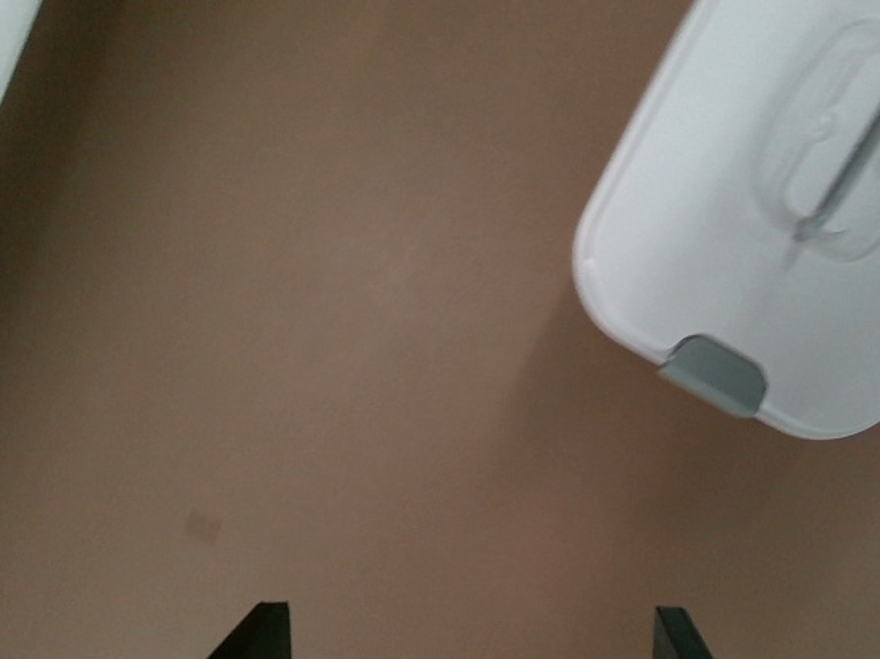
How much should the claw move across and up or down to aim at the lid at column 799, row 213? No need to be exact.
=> 18 cm to the right, 15 cm up
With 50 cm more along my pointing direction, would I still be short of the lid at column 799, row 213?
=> no
